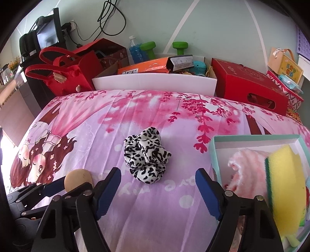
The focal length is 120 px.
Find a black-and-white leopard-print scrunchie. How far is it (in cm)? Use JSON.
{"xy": [146, 156], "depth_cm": 13.2}
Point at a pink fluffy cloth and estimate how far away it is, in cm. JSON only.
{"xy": [246, 168], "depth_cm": 9.1}
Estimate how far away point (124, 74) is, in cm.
31.6
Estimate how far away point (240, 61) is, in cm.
40.0
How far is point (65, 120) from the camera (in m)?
0.252
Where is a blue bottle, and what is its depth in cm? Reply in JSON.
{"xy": [135, 48], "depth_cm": 44.4}
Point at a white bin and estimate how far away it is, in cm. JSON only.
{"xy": [155, 82], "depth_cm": 31.0}
